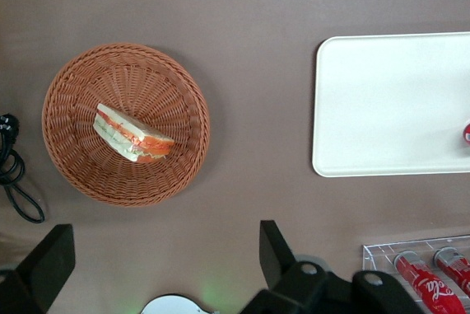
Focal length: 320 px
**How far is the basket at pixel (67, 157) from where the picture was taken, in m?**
0.581 m

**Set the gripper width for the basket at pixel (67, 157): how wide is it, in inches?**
11.4 in

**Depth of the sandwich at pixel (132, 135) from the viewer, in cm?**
49.3 cm

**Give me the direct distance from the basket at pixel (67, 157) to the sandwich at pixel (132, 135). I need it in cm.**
17.1 cm

